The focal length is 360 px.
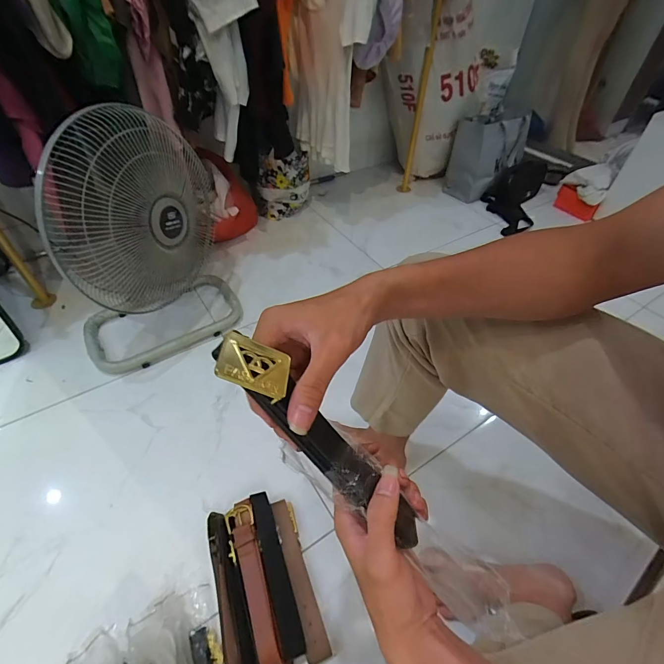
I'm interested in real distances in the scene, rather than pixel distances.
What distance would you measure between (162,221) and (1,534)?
68.9 centimetres

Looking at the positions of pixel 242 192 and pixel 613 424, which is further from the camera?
pixel 242 192

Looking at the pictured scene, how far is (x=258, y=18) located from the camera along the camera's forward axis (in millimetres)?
811

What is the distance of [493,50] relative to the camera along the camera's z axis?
164.9 centimetres

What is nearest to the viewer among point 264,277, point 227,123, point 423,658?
point 423,658

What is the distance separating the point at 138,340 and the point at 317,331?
35.49 inches

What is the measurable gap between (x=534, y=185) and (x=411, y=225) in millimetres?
606

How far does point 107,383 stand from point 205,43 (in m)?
0.845

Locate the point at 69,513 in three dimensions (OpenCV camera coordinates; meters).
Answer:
(-0.523, 0.362, 0.719)

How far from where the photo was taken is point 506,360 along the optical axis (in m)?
0.388

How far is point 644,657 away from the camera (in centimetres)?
28.4

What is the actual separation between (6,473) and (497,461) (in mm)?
1056

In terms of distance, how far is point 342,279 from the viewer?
1205mm

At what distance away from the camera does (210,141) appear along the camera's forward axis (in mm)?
1209

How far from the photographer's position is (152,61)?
817 mm

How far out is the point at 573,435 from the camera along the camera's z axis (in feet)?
1.281

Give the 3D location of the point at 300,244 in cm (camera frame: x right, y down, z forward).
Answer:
(-12.0, -33.5, 137.6)

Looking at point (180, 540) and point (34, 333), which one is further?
point (34, 333)

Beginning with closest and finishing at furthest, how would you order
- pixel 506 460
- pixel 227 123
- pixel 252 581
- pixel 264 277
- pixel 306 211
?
pixel 252 581, pixel 506 460, pixel 227 123, pixel 264 277, pixel 306 211

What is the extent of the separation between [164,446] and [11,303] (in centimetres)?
74.8

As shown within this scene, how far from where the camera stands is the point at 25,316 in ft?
3.520

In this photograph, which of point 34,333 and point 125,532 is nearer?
point 125,532

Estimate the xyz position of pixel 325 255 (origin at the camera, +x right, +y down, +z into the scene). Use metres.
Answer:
(-0.024, -0.274, 1.301)
